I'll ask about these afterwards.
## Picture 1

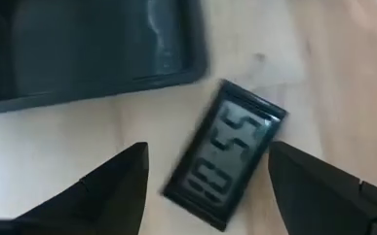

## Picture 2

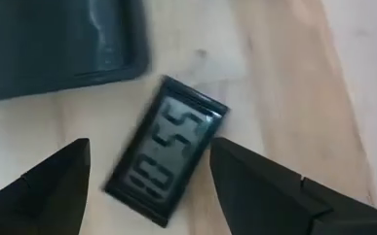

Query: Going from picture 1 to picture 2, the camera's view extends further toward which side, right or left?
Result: right
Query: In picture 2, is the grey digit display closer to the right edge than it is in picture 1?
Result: no
